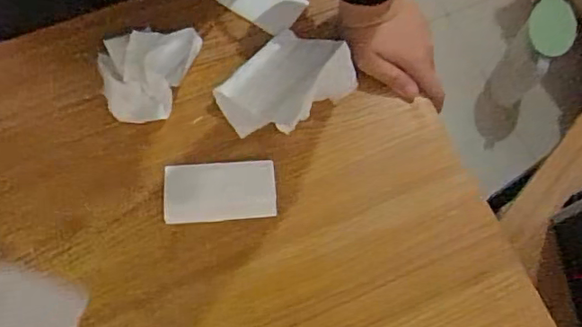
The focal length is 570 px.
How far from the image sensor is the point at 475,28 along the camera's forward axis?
1528mm

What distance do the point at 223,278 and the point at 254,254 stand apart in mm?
34

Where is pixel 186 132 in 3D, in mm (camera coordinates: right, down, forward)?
(-98, -29, 531)

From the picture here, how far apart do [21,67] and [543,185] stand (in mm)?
801

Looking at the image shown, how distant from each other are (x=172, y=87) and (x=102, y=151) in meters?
0.087

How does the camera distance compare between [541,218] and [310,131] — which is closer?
[310,131]

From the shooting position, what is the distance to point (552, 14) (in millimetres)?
1258

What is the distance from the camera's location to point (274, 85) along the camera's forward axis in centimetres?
53.6

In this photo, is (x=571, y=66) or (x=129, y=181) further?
(x=571, y=66)

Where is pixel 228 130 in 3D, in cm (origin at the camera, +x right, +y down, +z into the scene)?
(-5.9, -3.1, 53.2)

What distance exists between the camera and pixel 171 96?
0.521m

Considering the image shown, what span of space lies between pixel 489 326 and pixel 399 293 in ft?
0.256

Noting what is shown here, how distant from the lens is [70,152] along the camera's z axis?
520 millimetres

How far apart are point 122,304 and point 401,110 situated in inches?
12.11

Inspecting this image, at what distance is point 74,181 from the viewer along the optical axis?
0.508m

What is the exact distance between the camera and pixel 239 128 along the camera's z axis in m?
0.530

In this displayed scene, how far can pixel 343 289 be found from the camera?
19.68 inches

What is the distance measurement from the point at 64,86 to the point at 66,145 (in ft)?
0.206

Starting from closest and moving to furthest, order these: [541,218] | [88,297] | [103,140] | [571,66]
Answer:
[88,297]
[103,140]
[541,218]
[571,66]

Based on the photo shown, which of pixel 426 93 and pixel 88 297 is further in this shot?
pixel 426 93

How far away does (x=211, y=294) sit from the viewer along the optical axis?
0.489m

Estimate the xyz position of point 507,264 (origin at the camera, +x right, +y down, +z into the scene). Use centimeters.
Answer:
(18.5, 8.7, 48.6)

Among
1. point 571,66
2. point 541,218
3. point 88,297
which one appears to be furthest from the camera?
point 571,66
